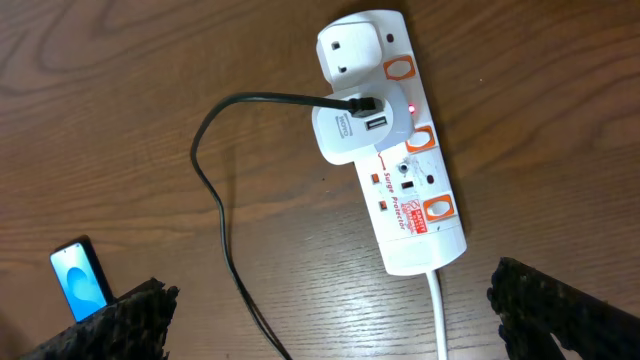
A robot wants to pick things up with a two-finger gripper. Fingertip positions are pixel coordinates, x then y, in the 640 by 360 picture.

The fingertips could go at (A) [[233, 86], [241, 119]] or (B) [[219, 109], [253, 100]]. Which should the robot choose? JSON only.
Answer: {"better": "A", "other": "too_narrow"}

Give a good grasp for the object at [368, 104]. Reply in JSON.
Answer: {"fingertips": [[229, 86], [242, 123]]}

